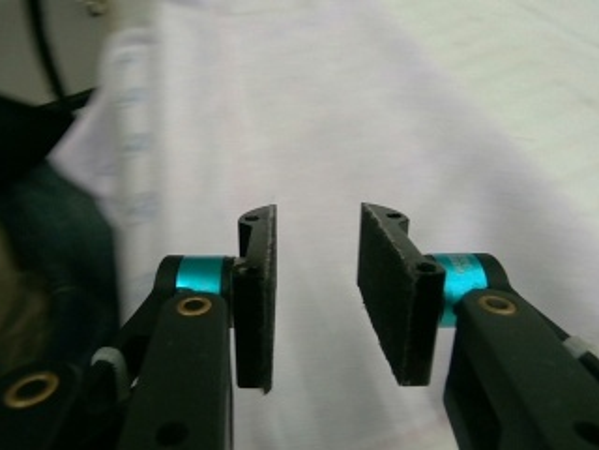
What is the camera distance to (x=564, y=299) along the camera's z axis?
0.521 ft

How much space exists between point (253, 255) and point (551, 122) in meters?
0.192

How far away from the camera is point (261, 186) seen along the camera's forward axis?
0.212 m

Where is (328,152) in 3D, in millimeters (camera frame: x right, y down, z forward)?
(15, -39, 219)

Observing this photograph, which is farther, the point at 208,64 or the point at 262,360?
the point at 208,64

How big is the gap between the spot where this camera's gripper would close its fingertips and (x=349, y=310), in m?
0.063

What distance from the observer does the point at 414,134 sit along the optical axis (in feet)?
0.713

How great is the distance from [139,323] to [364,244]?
0.201 feet

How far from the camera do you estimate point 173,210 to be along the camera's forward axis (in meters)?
0.211

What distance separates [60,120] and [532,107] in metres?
0.389

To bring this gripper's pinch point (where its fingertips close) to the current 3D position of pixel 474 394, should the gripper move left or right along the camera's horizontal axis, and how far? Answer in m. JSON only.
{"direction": "right", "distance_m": 0.028}

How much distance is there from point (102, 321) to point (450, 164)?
0.919ft

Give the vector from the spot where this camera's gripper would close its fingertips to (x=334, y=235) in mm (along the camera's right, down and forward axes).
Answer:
(13, -4, 76)

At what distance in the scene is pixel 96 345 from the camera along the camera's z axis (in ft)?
0.997

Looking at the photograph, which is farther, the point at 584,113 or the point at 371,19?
the point at 371,19

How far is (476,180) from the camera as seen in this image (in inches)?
7.66

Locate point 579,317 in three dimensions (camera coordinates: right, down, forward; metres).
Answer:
(0.102, 0.034, 0.154)

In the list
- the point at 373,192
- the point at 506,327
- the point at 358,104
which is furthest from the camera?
the point at 358,104

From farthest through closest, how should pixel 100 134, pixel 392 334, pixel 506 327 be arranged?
pixel 100 134, pixel 392 334, pixel 506 327

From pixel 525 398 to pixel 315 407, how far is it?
0.107 meters

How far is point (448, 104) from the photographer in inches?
8.90

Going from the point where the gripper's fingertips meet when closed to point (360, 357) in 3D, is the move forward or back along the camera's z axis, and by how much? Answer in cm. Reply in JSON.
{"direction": "forward", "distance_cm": 4.3}

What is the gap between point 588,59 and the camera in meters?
0.230

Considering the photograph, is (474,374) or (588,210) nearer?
(474,374)

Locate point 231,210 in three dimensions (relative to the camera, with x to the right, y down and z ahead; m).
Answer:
(-0.035, -0.007, 0.205)

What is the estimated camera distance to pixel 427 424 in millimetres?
140

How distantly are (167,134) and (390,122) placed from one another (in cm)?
13.4
